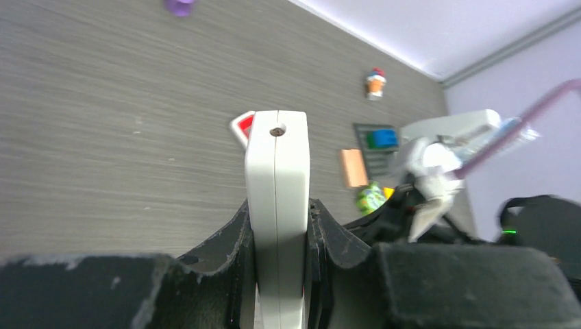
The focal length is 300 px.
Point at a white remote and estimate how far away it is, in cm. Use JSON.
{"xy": [276, 164], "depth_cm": 8.7}
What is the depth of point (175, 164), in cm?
40.4
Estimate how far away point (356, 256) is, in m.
0.077
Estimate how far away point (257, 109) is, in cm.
51.1
